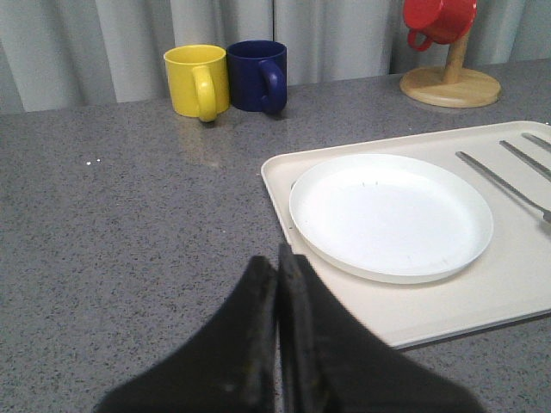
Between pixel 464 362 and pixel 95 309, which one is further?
pixel 95 309

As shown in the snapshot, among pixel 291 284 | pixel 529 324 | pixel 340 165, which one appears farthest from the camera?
pixel 340 165

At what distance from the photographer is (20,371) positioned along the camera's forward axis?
0.29 meters

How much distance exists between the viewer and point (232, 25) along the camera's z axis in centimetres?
65.9

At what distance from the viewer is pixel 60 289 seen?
1.152 feet

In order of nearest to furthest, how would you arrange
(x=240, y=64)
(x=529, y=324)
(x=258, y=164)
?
(x=529, y=324) < (x=258, y=164) < (x=240, y=64)

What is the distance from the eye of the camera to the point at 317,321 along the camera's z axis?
0.268 ft

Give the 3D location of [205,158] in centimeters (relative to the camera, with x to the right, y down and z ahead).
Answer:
(-8.7, -3.5, 51.8)

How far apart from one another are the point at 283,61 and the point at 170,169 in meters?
0.23

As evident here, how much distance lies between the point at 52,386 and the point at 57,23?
52.0cm

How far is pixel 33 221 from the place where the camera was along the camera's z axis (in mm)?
426

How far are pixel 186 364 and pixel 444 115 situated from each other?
60.1cm

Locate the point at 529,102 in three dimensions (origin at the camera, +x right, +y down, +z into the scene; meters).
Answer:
(0.369, -0.124, 0.622)

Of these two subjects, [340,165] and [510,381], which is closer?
[510,381]

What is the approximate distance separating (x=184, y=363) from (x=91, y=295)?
0.32 meters

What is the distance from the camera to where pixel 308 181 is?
450mm

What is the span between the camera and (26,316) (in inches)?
12.99

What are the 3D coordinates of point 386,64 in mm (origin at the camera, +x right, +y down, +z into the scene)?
(190, -212, 729)

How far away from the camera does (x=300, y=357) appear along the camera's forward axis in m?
0.08

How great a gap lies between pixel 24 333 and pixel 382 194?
0.34m

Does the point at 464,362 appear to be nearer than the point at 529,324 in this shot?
Yes

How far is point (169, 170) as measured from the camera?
0.50 m

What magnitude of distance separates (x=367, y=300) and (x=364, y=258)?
0.146ft
